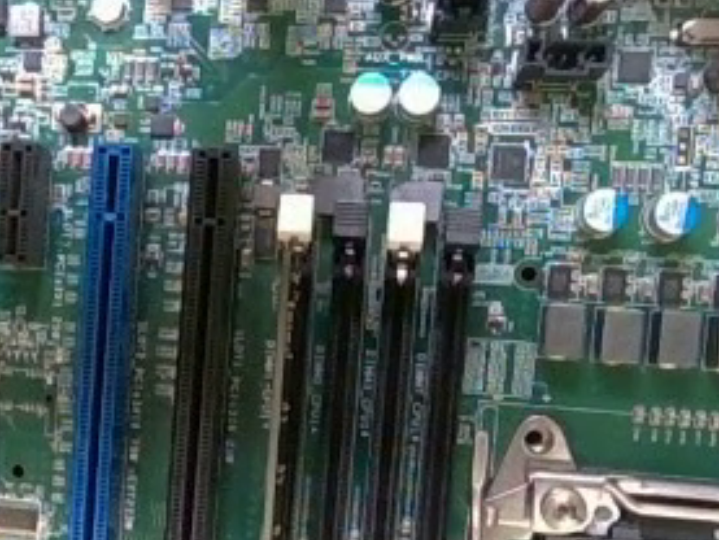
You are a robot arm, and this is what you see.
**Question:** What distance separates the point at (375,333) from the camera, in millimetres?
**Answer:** 210 mm

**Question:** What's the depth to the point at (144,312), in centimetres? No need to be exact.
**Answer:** 21 cm

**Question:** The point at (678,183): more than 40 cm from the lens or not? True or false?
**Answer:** False

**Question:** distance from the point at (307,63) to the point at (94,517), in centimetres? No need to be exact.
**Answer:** 10 cm

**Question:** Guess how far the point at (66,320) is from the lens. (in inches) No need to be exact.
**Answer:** 8 in

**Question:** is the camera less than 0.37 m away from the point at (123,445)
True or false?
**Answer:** True

